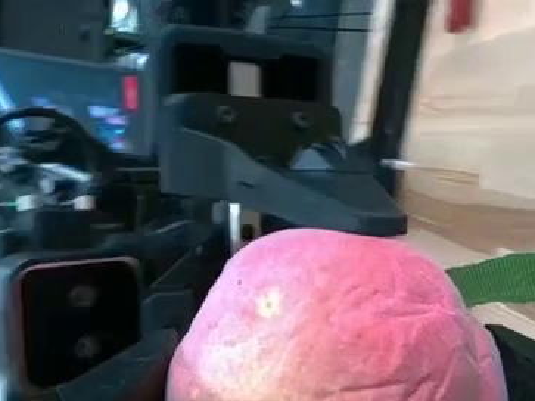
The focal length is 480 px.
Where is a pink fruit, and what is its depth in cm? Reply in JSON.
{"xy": [339, 400], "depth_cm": 7.7}
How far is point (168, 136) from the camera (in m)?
0.162
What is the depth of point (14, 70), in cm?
90.9
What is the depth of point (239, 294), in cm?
9.0
